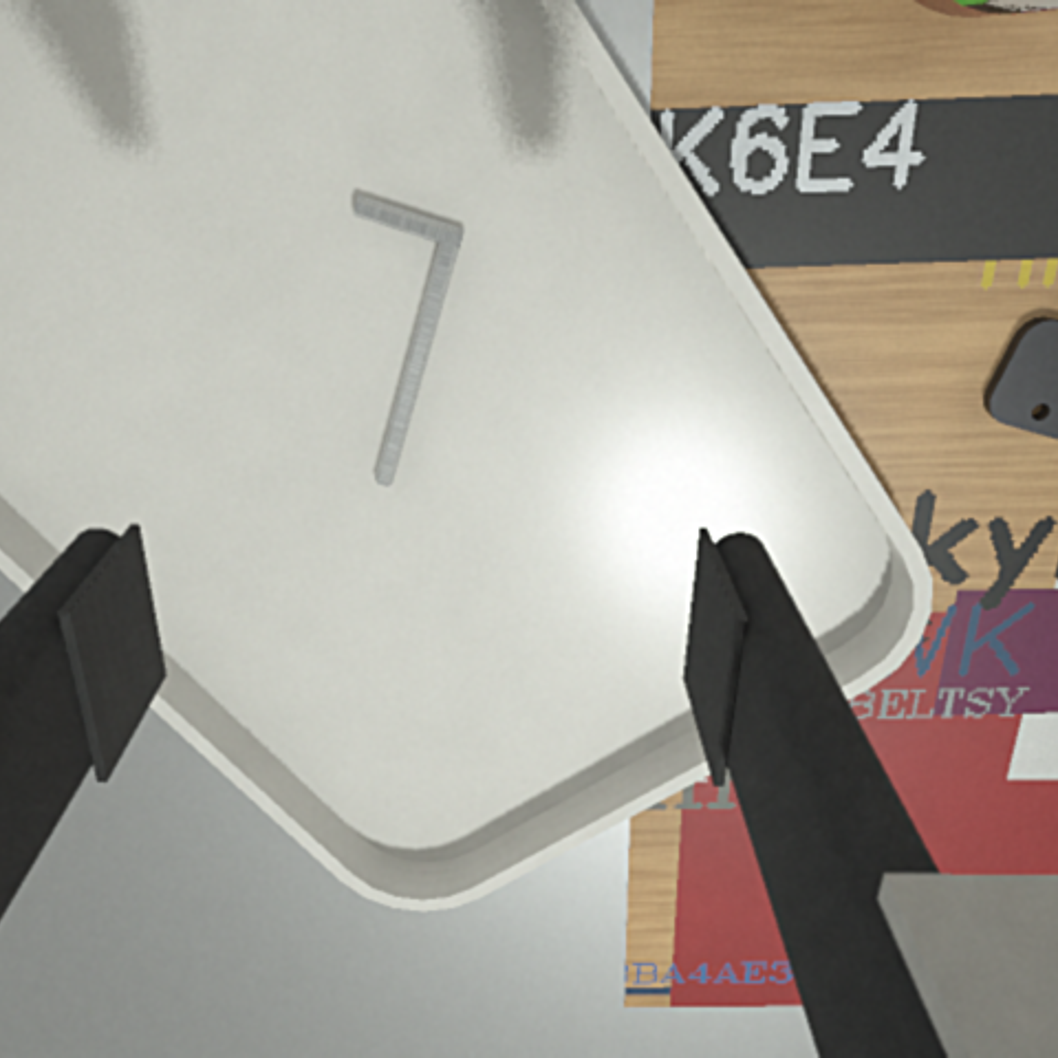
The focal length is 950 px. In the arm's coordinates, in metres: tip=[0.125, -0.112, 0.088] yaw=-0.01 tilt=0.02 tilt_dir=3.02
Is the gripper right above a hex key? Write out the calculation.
Hex key: at (426, 316)
Spot straight below the gripper: (466, 368)
Offset right in the picture ≈ -0.008 m
Offset up in the picture ≈ 0.012 m
Picture right, in the arm's axes = (cos(yaw), sin(yaw)) = (cos(-0.01), sin(-0.01)) = (1.000, -0.010)
Picture up, in the arm's axes = (-sin(yaw), cos(yaw)) = (0.010, 1.000)
Move = offset right × picture right + offset up × picture up = -0.008 × (1.000, -0.010) + 0.012 × (0.010, 1.000) = (-0.008, 0.012) m
New position = tip + move = (0.125, -0.112) + (-0.008, 0.012) = (0.117, -0.100) m
Distance to move = √((-0.008)² + 0.012²) = 0.014 m
Lined up (within 0.02 m)? 0.014 < 0.02, so yes
